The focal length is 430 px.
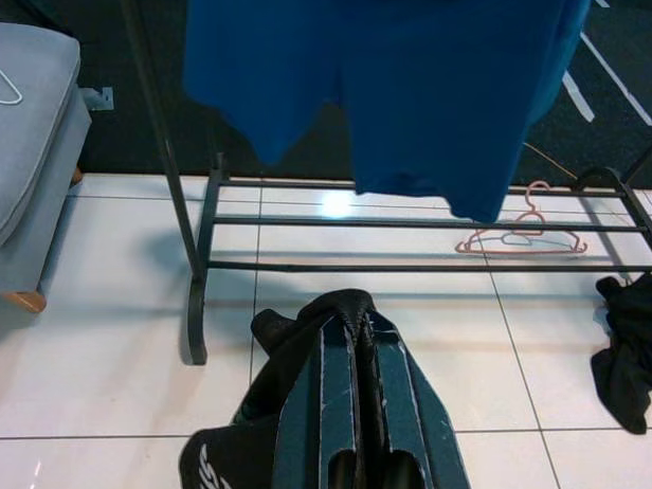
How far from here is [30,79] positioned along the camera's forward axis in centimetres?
73.3

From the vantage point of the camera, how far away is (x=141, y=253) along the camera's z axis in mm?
955

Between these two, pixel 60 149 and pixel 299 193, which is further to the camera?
pixel 299 193

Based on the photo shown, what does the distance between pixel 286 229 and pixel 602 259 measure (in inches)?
32.09

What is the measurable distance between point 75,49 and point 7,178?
35.7cm

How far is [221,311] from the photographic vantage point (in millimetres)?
900

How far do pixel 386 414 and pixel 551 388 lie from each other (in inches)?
38.83

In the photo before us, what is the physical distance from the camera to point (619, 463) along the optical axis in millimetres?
838

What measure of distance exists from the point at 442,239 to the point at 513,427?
447mm

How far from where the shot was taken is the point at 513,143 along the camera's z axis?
1.336 feet

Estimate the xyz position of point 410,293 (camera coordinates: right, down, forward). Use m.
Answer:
(0.191, 0.112, 0.980)

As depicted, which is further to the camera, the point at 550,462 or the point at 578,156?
the point at 578,156

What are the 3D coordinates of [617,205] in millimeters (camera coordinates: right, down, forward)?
(834, -110, 1230)

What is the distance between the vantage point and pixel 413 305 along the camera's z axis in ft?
3.165

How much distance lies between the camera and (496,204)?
0.466 m

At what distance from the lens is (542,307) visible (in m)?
1.007

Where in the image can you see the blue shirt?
(406, 85)
